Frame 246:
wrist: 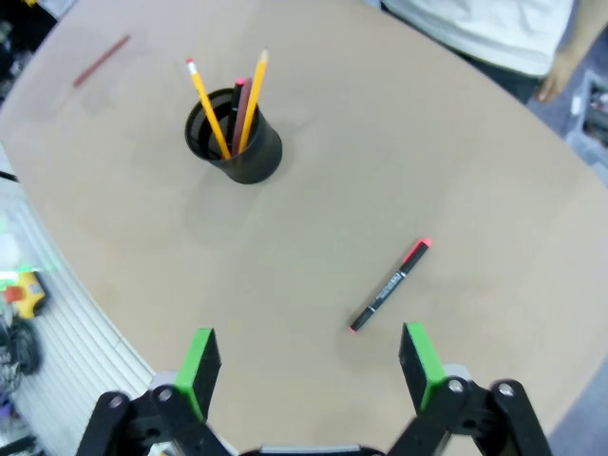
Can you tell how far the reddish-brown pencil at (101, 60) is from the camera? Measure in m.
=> approx. 0.498 m
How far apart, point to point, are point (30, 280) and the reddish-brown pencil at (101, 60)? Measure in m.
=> approx. 0.497 m
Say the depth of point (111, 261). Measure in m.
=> approx. 0.454 m
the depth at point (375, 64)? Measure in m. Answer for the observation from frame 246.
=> approx. 0.412 m
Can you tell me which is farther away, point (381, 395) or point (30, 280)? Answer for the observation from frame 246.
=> point (30, 280)
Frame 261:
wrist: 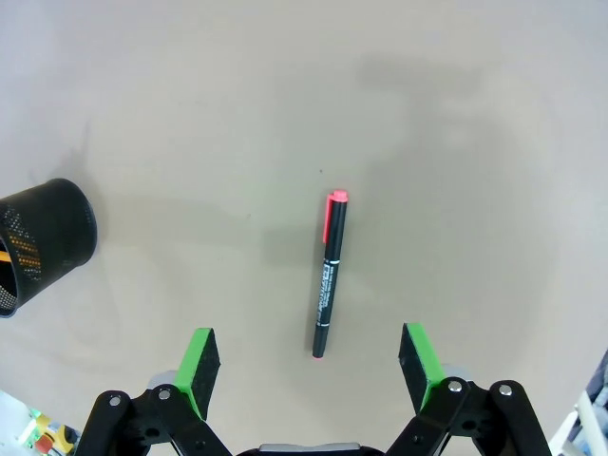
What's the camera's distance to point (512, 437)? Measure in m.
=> approx. 0.071 m
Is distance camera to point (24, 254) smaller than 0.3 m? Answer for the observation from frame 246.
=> no
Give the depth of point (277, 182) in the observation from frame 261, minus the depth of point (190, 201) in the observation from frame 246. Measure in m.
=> -0.207 m
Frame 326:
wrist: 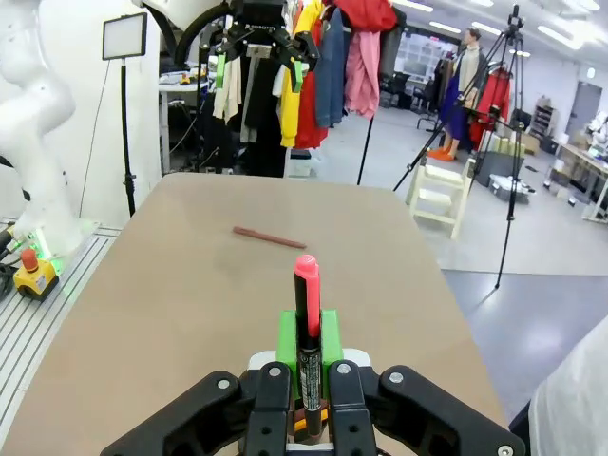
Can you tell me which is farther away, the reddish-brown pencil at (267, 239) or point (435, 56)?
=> point (435, 56)
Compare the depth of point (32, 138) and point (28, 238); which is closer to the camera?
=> point (32, 138)
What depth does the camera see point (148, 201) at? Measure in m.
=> approx. 0.699 m
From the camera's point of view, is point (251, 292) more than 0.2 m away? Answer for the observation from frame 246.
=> yes
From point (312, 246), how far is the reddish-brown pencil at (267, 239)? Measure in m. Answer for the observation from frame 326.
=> approx. 0.081 m
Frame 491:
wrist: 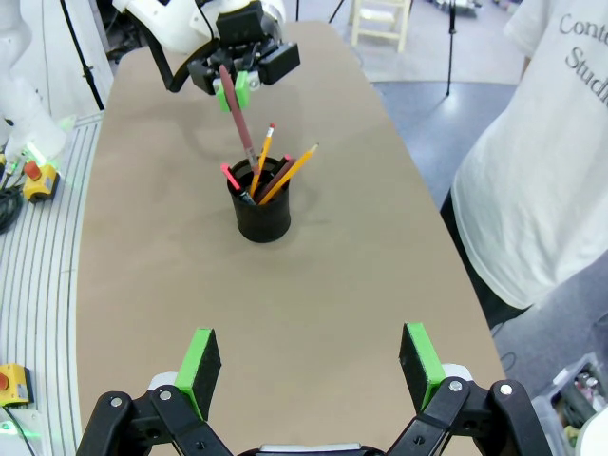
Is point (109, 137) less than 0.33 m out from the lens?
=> no
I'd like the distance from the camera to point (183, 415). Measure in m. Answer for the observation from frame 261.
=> approx. 0.088 m
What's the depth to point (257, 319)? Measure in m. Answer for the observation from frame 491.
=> approx. 0.451 m
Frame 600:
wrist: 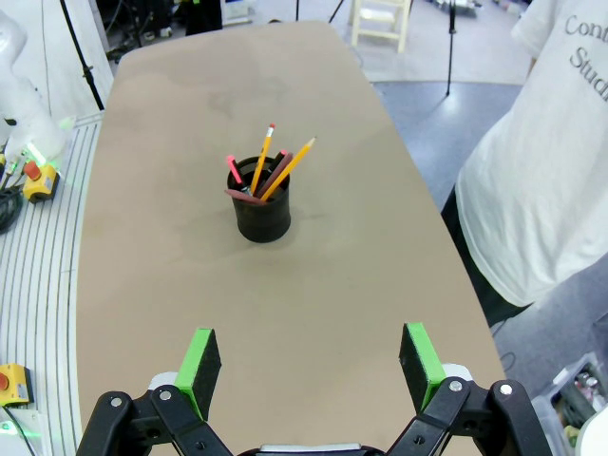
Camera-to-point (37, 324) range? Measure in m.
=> approx. 0.554 m
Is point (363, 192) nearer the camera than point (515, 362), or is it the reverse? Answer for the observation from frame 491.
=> point (363, 192)
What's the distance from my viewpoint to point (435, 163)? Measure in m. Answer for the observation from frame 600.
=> approx. 1.881 m
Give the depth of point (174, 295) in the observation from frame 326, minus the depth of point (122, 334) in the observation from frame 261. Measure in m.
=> 0.195 m
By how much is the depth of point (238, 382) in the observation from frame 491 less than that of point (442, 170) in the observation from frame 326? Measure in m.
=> 2.051 m
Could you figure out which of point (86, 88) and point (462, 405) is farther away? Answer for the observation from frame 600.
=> point (86, 88)
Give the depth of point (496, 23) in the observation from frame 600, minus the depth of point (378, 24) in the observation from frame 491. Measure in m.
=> 0.442 m
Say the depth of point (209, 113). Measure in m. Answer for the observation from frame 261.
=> approx. 0.220 m
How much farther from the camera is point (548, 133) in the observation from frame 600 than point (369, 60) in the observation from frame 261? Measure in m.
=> 0.210 m
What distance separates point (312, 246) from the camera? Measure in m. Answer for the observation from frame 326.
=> approx. 0.627 m
